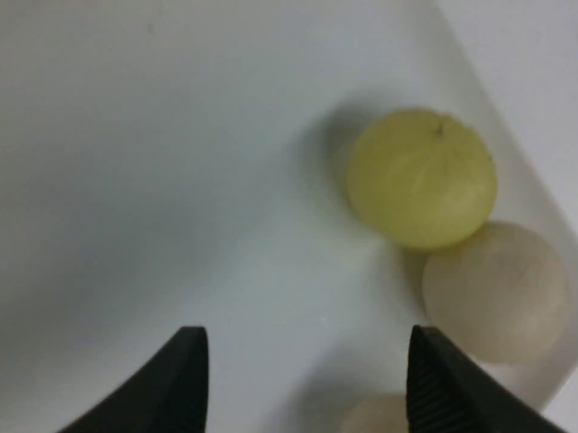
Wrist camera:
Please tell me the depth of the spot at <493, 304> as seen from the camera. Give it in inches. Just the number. 7.2
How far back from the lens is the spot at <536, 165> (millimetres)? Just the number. 262
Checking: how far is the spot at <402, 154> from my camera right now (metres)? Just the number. 0.181
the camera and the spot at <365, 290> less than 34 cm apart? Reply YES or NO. YES
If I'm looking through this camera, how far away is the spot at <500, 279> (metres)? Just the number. 0.184
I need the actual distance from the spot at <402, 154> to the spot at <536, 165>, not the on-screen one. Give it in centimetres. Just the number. 11.5
